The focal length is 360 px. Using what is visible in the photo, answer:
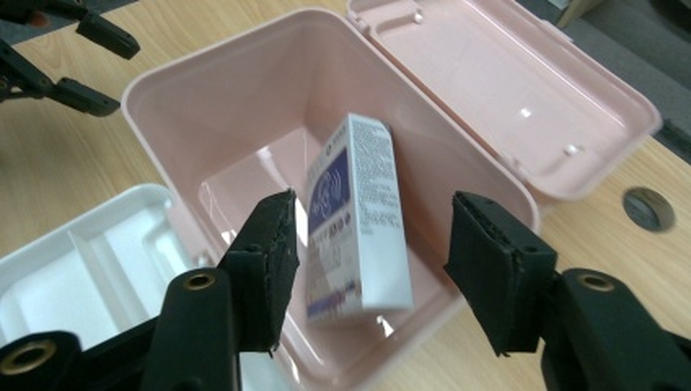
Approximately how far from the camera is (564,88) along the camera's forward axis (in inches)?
11.53

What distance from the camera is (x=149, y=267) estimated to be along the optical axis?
0.946 feet

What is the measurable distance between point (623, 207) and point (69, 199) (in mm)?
517

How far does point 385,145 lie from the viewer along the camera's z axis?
245 millimetres

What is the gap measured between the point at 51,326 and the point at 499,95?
0.389 metres

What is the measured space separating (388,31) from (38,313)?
355 mm

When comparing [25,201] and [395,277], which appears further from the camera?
[25,201]

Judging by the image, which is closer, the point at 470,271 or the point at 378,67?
the point at 470,271

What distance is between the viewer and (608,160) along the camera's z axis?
0.774ft

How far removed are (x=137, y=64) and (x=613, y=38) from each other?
1.686 metres

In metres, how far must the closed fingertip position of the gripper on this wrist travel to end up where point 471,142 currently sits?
0.124

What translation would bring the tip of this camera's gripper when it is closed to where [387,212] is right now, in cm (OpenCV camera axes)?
(1.7, 0.4, 10.6)

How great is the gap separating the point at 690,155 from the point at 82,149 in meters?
1.586

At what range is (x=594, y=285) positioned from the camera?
0.065 metres

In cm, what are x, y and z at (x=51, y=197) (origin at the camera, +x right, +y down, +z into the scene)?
(-26.0, 0.3, 31.1)

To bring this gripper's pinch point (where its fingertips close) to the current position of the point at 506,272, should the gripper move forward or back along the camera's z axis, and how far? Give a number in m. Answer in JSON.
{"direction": "back", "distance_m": 0.040}

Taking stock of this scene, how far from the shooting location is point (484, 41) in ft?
1.026

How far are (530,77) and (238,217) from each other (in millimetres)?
277

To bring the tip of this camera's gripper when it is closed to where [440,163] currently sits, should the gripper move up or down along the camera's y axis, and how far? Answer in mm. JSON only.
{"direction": "up", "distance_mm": 28}

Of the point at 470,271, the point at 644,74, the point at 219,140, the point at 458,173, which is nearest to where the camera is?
the point at 470,271

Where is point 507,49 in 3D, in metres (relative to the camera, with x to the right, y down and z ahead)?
(0.144, -0.129, 0.311)

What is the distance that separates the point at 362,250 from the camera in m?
0.201

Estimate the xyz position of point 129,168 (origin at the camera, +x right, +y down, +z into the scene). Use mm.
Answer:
(-201, -25, 328)

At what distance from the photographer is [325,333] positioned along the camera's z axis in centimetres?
27.4

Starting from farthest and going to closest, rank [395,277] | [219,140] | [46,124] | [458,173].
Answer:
[46,124]
[219,140]
[458,173]
[395,277]

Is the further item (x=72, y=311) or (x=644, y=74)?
(x=644, y=74)

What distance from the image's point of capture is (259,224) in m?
0.083
